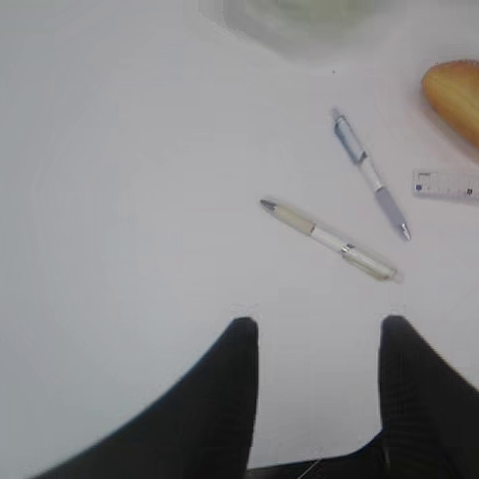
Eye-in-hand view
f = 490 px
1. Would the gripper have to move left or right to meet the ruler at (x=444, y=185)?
right
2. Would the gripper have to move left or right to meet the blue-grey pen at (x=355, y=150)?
right
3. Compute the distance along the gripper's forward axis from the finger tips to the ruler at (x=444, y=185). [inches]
14.4 inches
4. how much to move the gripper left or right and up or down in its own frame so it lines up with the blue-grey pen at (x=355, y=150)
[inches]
right 1.5 inches, down 1.3 inches
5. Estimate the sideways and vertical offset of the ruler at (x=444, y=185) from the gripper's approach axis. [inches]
right 5.0 inches, down 2.6 inches
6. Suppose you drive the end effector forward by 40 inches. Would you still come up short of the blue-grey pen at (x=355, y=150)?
no
